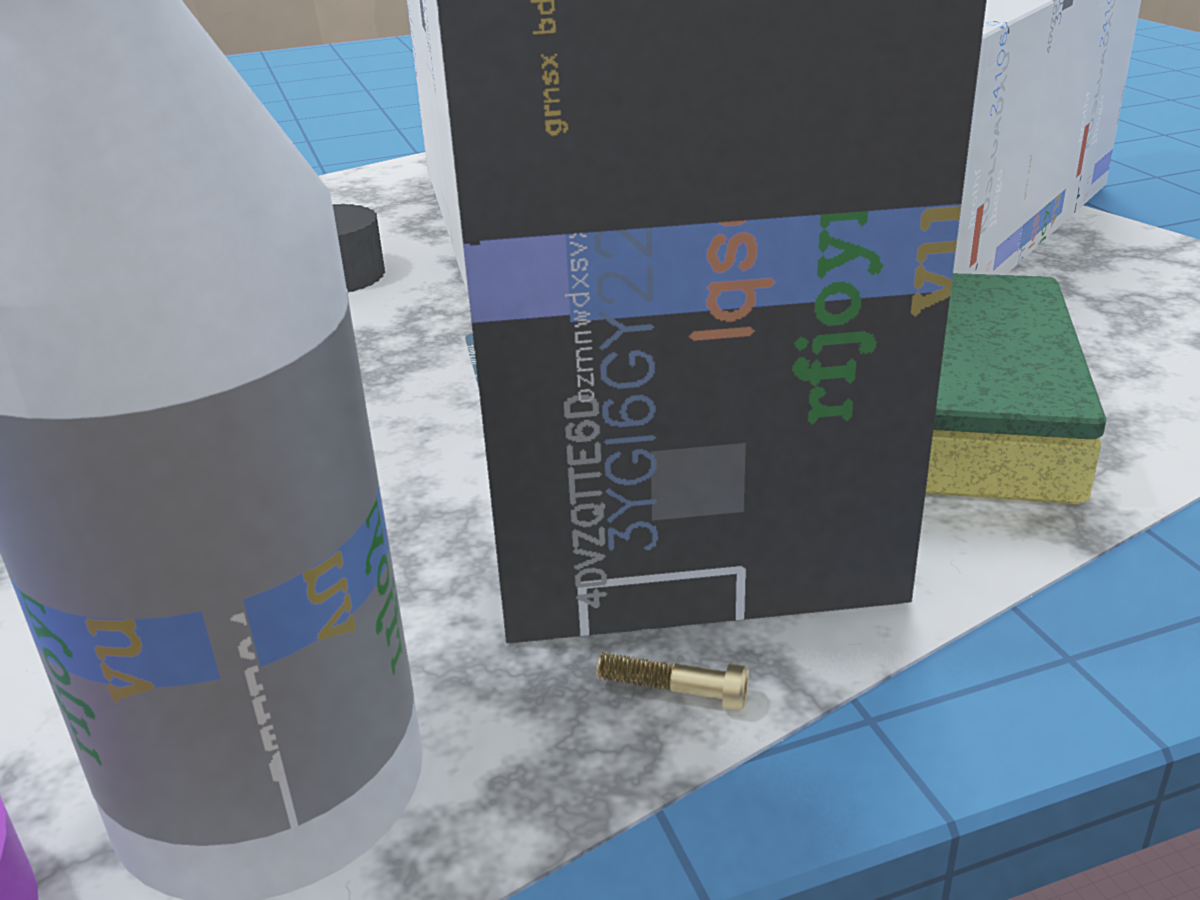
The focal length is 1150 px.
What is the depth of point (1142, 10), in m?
3.566
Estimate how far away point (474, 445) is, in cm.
33.4
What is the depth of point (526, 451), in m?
0.233
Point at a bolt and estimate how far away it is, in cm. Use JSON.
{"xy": [678, 678], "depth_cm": 23.7}
